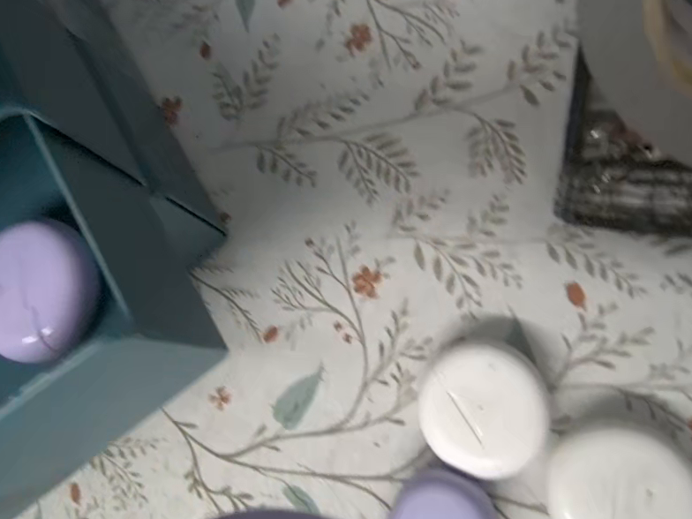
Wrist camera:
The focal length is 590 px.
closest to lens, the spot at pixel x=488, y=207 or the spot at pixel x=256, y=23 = spot at pixel x=488, y=207
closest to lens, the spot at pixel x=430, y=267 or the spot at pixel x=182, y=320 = spot at pixel x=182, y=320
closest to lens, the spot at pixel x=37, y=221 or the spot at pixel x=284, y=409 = spot at pixel x=37, y=221
